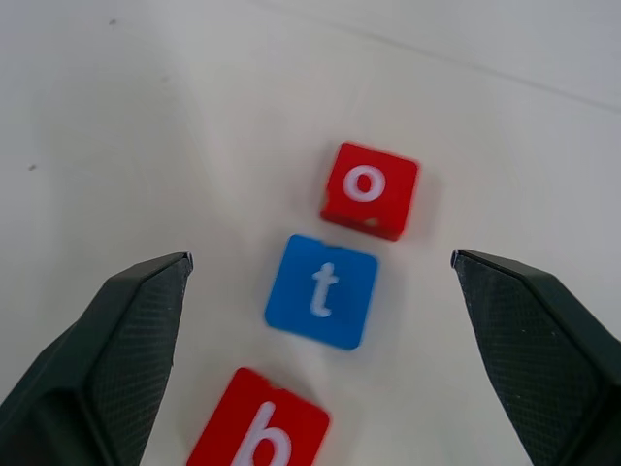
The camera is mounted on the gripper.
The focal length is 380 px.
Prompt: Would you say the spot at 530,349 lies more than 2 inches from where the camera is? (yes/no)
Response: yes

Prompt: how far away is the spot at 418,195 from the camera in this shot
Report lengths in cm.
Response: roughly 15.5 centimeters

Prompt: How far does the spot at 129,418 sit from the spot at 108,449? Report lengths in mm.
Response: roughly 6 millimeters

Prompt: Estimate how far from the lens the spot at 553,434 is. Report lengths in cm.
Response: roughly 6.5 centimeters

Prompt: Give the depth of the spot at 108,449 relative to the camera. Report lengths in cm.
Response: roughly 6.1 centimeters

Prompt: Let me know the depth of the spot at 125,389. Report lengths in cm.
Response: roughly 6.5 centimeters

